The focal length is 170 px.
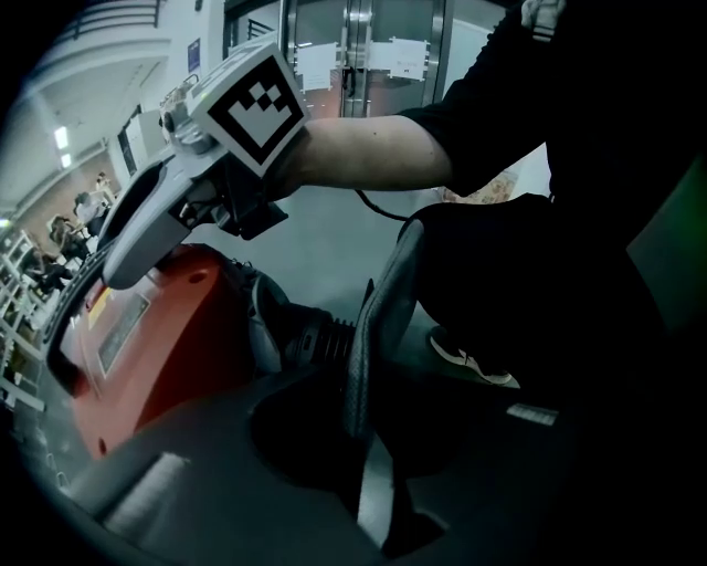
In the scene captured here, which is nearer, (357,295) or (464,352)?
(464,352)

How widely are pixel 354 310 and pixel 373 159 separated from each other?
1.635 feet

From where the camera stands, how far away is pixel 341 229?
93.0 cm

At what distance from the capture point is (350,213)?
106.4 centimetres

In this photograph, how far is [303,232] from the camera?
0.89 metres

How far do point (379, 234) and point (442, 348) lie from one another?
2.179 feet

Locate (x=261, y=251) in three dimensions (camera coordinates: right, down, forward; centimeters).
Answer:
(-46.0, -14.7, 76.7)

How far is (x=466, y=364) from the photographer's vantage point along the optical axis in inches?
16.60

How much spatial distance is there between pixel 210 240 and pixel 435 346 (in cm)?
125.9

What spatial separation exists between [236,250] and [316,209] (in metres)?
0.58

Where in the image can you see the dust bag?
(381,321)

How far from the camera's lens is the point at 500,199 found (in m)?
1.14

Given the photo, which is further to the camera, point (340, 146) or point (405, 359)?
point (405, 359)

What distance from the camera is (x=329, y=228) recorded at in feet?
3.06

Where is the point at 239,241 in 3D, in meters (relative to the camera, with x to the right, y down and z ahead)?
(-0.635, -0.219, 0.813)

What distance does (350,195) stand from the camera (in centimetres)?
129.4

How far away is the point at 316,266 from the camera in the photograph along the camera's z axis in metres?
0.72

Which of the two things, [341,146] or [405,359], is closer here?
[341,146]
